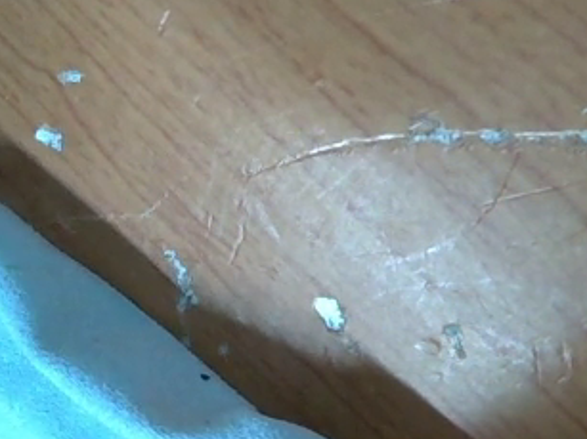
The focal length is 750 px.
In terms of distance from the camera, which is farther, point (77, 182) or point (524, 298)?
point (77, 182)

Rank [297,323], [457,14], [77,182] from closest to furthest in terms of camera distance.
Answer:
1. [457,14]
2. [297,323]
3. [77,182]

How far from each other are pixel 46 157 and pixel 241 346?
4.6 centimetres

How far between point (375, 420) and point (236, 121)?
0.044 metres

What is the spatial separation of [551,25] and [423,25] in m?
0.015

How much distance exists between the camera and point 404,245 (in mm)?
91

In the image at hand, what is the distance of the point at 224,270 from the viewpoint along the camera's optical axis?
10.9cm

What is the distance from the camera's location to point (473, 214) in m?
0.084

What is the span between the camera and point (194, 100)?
0.107 meters

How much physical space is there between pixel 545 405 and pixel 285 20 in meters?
0.057

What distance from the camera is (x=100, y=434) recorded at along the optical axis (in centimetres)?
12.3

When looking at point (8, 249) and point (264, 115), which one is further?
point (8, 249)

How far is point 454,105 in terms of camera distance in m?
0.084

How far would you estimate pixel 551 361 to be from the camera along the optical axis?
81mm

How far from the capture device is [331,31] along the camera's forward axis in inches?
3.62

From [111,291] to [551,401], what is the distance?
71mm

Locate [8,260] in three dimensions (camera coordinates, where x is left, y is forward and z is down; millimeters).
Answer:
(44, 127, 7)

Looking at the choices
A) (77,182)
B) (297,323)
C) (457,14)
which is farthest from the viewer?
(77,182)

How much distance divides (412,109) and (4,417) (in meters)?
0.094

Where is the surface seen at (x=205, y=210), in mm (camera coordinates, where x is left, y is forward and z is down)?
(12, 109, -1)

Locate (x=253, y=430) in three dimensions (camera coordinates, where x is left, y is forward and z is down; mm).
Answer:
(5, 104, 29)

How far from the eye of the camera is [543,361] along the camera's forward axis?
0.082m
